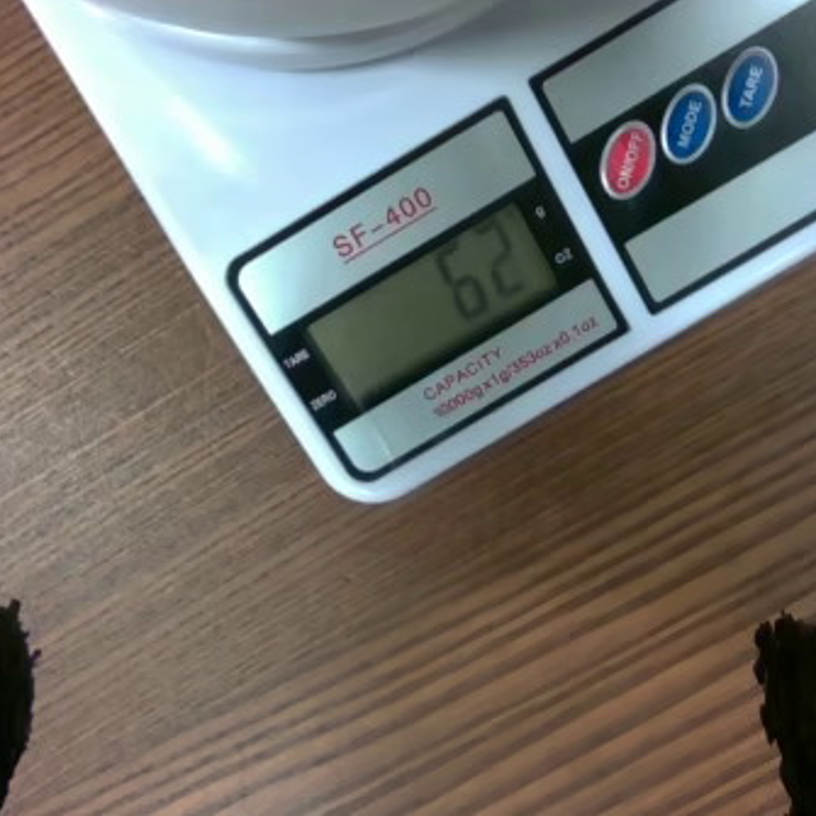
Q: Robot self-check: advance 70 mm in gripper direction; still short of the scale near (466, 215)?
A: yep
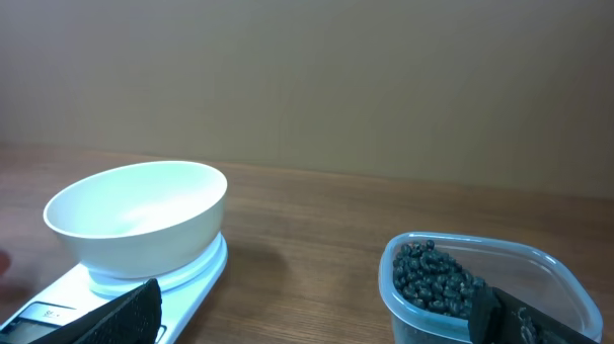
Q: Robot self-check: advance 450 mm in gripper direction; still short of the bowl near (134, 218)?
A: nope
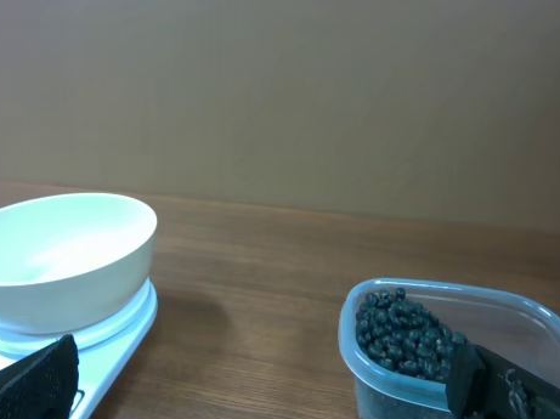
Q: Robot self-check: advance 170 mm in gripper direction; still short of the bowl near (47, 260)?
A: yep
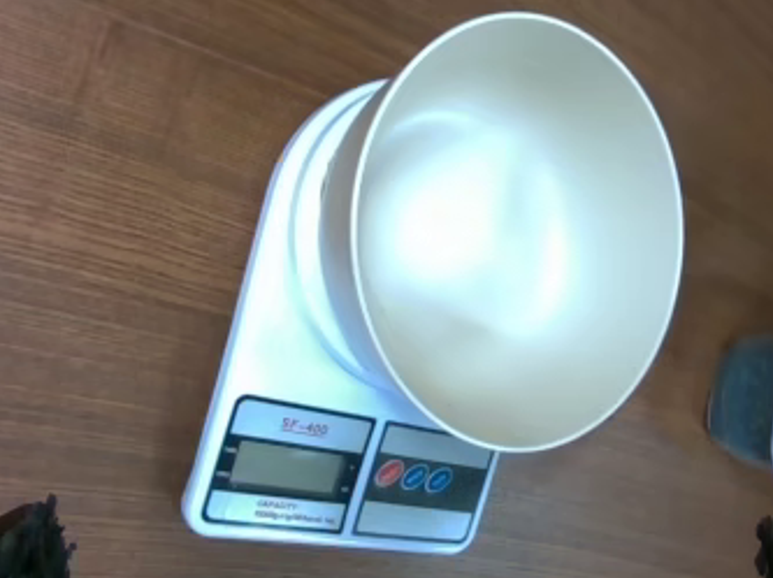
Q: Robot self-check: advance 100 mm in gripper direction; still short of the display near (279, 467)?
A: yep
